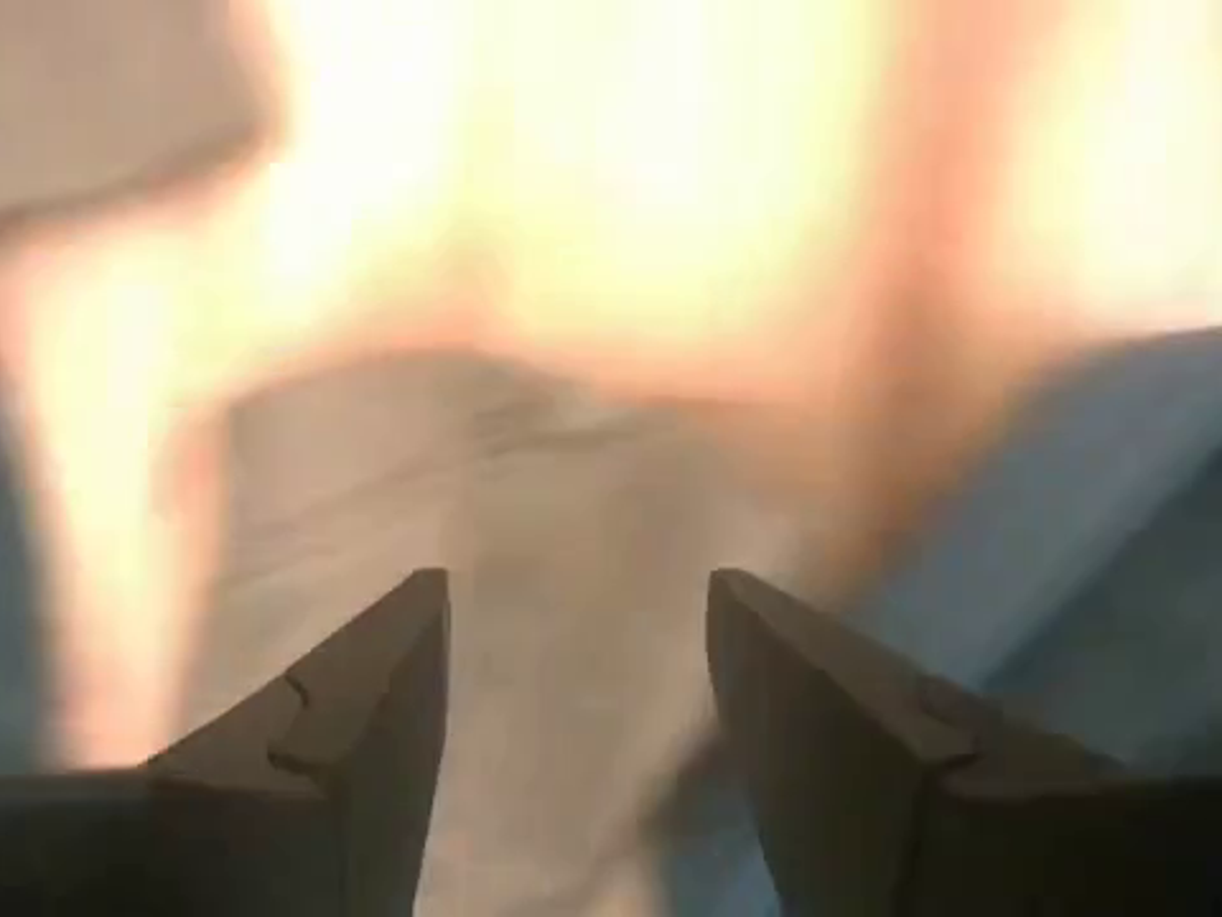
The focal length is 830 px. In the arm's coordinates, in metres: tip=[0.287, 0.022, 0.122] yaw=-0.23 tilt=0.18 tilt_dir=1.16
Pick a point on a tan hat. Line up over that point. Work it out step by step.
Tan hat: pixel (515, 561)
Where the gripper would land: (530, 446)
Gap right in the image ≈ -0.004 m
Gap up in the image ≈ -0.035 m
Image right, in the arm's axes = (cos(yaw), sin(yaw)) = (cos(-0.23), sin(-0.23)) = (0.974, -0.228)
Image up, in the arm's axes = (-sin(yaw), cos(yaw)) = (0.228, 0.974)
Move = gap right * image right + gap up * image up = -0.004 * (0.974, -0.228) + (-0.035) * (0.228, 0.974) = (-0.012, -0.033) m
Target = tip + move = (0.287, 0.022) + (-0.012, -0.033) = (0.275, -0.011) m
Length of the move = sqrt((-0.012)^2 + (-0.033)^2) = 0.035 m
Lined up to begin with (within 0.02 m)? 0.035 >= 0.02, so no
